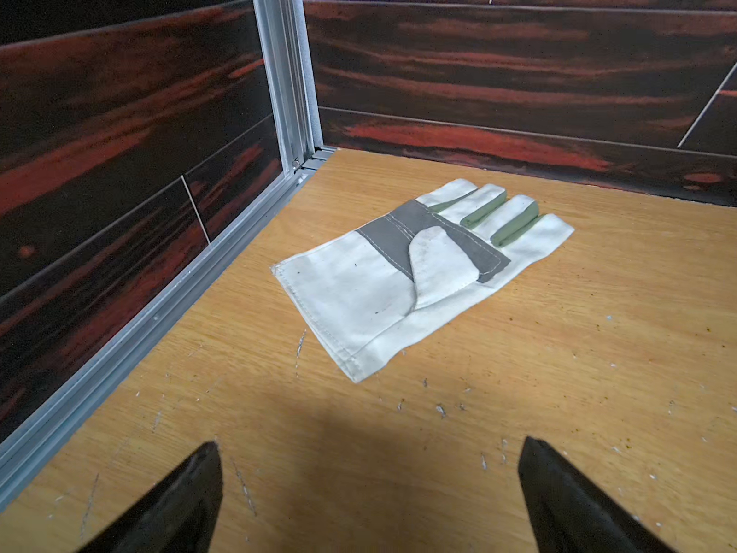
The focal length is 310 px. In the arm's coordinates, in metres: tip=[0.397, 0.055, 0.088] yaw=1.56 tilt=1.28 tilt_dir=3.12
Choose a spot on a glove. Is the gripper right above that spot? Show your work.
Glove: at (385, 283)
Going straight down, the gripper lands at: (363, 518)
Error right in the picture ~ 0.018 m
Error up in the picture ~ 0.147 m
Picture right, in the arm's axes = (cos(yaw), sin(yaw)) = (cos(1.56), sin(1.56)) = (0.011, 1.000)
Picture up, in the arm's axes = (-sin(yaw), cos(yaw)) = (-1.000, 0.011)
Move = error right * picture right + error up * picture up = 0.018 * (0.011, 1.000) + 0.147 * (-1.000, 0.011) = (-0.147, 0.020) m
Target = tip + move = (0.397, 0.055) + (-0.147, 0.020) = (0.250, 0.075) m
Distance to move = sqrt((-0.147)**2 + 0.020**2) = 0.148 m
Lined up (within 0.02 m)? 0.148 >= 0.02, so no
